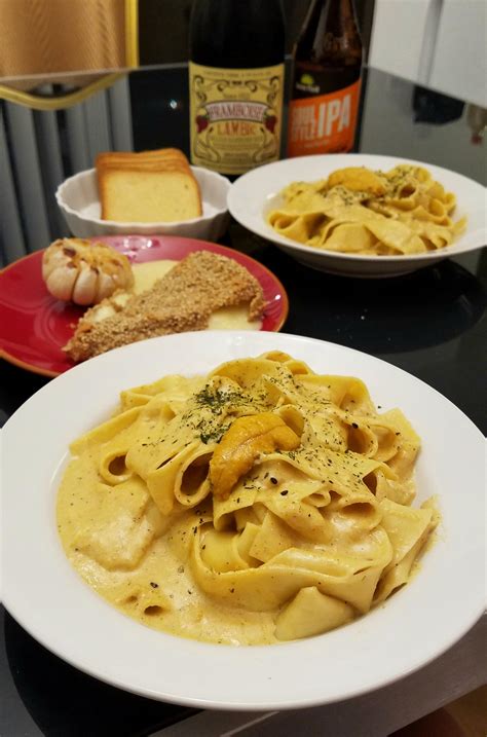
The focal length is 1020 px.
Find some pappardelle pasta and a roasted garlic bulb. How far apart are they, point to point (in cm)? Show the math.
Pappardelle pasta: at (246, 503), depth ~ 54.4 cm
Roasted garlic bulb: at (84, 270), depth ~ 73.4 cm
Offset across the image ~ 18.3 cm
Depth offset = 73.4 - 54.4 = 19.0 cm
Distance = sqrt(offset across the image**2 + depth offset**2) = sqrt(18.3**2 + 19.0**2) = 26.4 cm
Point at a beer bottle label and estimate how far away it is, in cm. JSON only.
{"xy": [235, 116], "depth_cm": 88.5}
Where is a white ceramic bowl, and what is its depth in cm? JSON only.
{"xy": [92, 224], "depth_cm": 82.9}
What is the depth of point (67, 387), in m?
0.609
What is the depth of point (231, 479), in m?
0.549
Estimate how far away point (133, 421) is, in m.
0.614
